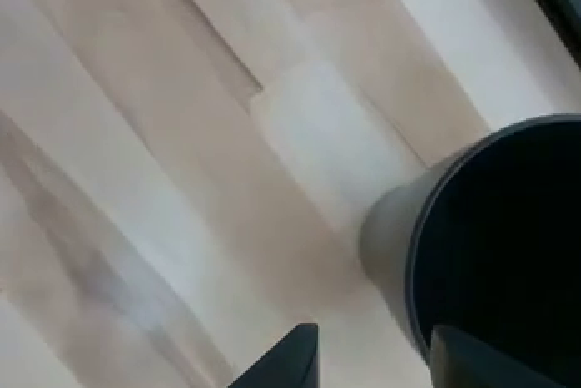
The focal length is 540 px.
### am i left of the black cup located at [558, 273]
yes

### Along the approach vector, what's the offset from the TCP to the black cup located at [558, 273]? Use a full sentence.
Ignoring sideways offset, the black cup located at [558, 273] is ahead of the fingertips along the tool axis by 8.5 centimetres.

